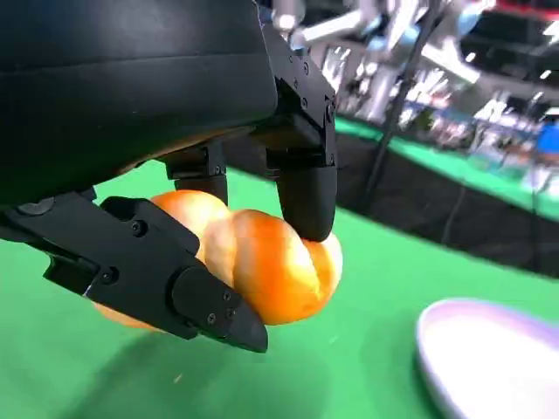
As for the spot at (399, 218) and the spot at (91, 243), the farther away is the spot at (399, 218).
The distance between the lens and the spot at (363, 383) is 214 mm.
Along the camera's viewing axis, the spot at (520, 22) is 5039 mm out.
The straight-line distance between the spot at (41, 224) and the spot at (399, 218) is 992 mm.
